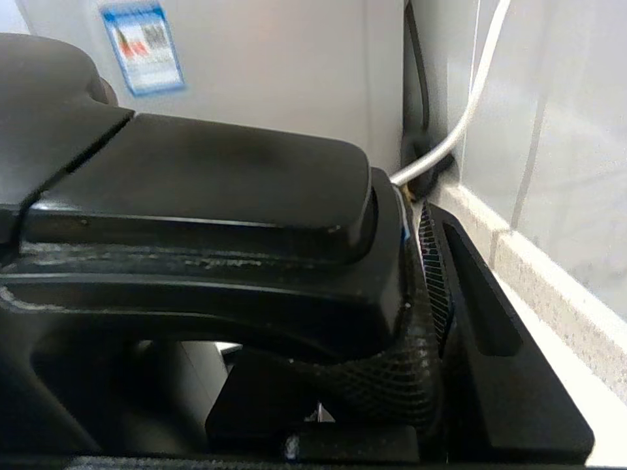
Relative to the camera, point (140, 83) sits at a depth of 37 centimetres.
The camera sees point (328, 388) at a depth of 7 centimetres.
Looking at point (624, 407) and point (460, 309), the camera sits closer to point (460, 309).
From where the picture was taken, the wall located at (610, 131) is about 26 centimetres away.
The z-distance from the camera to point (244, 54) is 38 centimetres.
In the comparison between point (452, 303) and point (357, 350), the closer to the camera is point (357, 350).
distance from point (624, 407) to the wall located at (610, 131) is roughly 19 centimetres
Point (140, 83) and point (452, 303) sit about 37 centimetres from each other.
